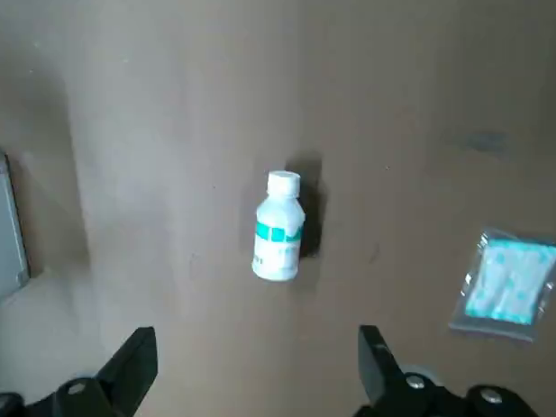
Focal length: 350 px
Judging by eye, the disinfectant at (277, 238) is three hundred twenty millimetres from the camera.
Between pixel (417, 286) and pixel (533, 40), the one that lies farther from the camera is pixel (417, 286).
The distance from the camera to pixel (461, 197) comes out to three hundred thirty-five millimetres.
Looking through the camera, pixel (56, 320) is about four hundred twenty-seven millimetres away.
The disinfectant at (277, 238) and pixel (56, 320) are three hundred twelve millimetres apart.
In camera coordinates, pixel (212, 151) has a depth of three hundred forty-six millimetres.
